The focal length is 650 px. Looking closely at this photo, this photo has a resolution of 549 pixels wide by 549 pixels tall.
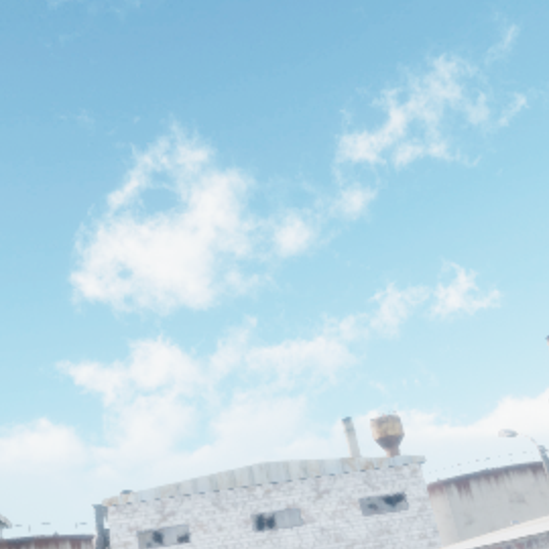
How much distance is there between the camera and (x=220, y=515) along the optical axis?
3485cm

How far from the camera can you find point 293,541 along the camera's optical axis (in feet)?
115

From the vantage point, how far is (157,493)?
34526mm

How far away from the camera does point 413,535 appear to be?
36.4 m

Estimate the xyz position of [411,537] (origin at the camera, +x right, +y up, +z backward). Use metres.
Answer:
(7.77, -15.36, -36.28)

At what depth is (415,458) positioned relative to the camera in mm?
38435

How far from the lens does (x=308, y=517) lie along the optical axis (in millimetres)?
35735

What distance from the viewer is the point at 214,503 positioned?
3513 centimetres

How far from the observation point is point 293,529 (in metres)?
35.2

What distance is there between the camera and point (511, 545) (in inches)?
392
